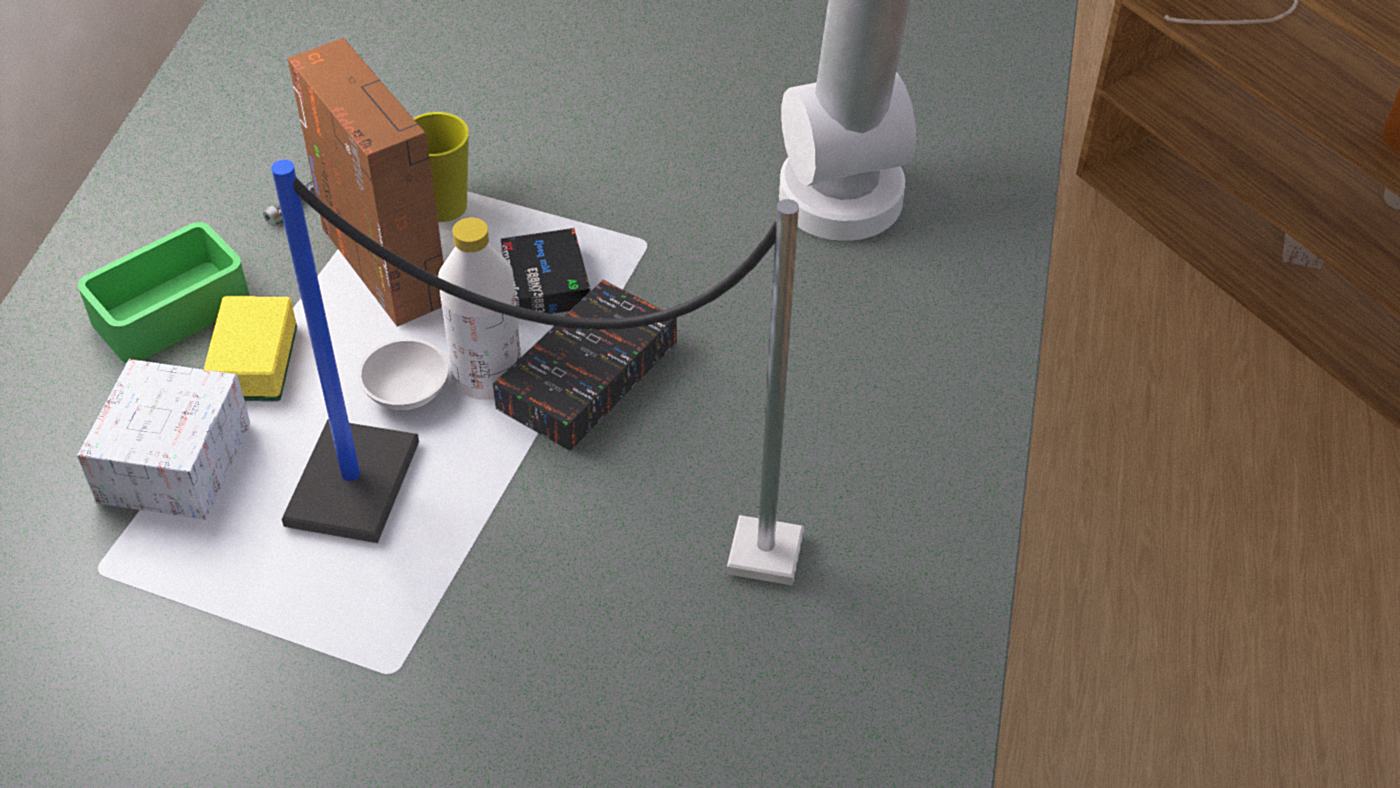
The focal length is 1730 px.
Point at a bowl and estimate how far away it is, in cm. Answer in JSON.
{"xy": [403, 373], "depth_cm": 160.9}
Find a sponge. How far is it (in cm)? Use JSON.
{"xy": [254, 344], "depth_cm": 158.3}
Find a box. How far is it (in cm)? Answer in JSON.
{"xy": [370, 174], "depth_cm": 151.0}
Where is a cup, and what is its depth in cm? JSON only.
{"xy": [447, 162], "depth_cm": 168.7}
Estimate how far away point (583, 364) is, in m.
1.575
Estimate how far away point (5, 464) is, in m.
1.538
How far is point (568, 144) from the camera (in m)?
1.837
